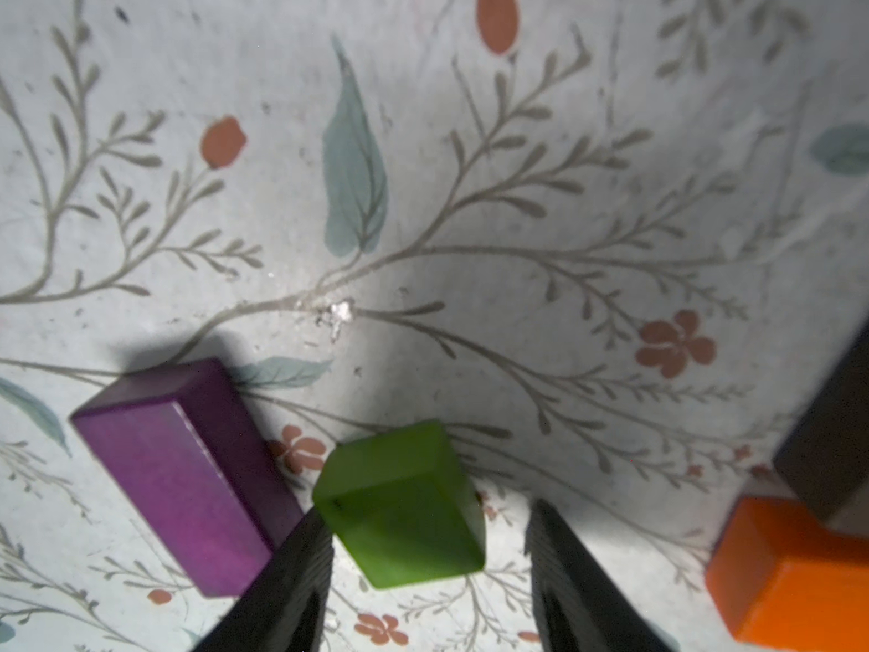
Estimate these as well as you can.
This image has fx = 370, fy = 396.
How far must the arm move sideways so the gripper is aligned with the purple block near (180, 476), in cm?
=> Left: 5.6 cm
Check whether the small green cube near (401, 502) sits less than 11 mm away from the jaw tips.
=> No
